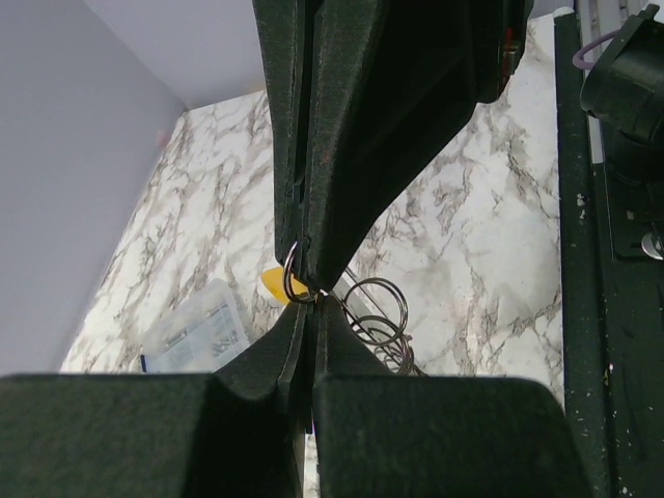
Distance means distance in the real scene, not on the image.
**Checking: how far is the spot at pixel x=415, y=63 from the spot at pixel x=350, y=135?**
Approximately 33 mm.

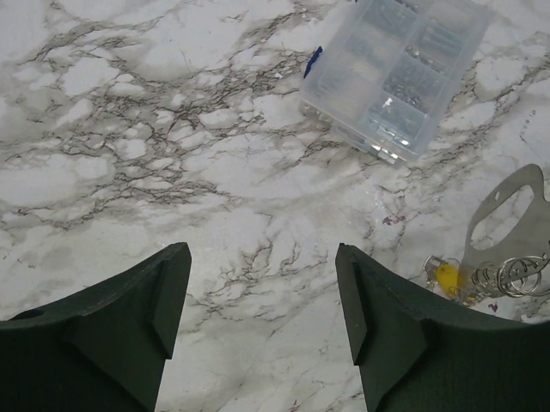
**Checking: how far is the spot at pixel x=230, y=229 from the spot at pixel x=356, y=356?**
Approximately 223 mm.

